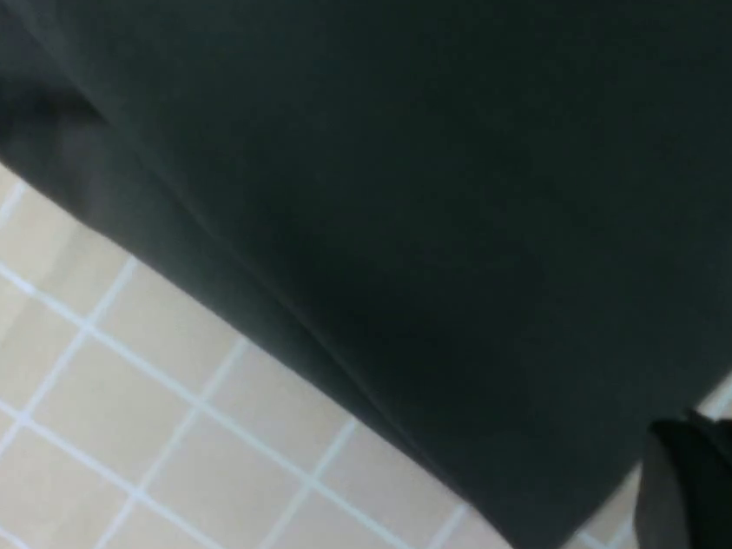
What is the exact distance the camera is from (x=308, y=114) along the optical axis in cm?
26.2

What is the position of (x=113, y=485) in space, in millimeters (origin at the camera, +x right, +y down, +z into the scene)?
(-89, 74, 285)

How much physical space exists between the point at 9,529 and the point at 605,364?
217 millimetres

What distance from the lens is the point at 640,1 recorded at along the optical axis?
24.3cm

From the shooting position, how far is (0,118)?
0.917ft

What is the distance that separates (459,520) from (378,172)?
0.400 ft

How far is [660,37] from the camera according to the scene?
0.798 feet

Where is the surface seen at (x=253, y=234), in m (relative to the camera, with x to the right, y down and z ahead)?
(-0.037, -0.013, 0.266)

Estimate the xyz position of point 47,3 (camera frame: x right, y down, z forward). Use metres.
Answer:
(-0.109, -0.093, 0.278)

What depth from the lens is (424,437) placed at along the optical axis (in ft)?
0.846

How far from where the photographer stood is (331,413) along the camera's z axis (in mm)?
274

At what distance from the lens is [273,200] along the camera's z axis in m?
0.264

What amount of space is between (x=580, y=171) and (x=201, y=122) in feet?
0.415

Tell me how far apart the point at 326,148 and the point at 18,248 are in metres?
0.116

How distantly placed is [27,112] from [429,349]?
0.159 metres

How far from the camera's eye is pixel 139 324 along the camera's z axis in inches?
11.08

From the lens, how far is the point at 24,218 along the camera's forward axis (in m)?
0.285

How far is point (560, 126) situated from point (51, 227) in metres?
0.178
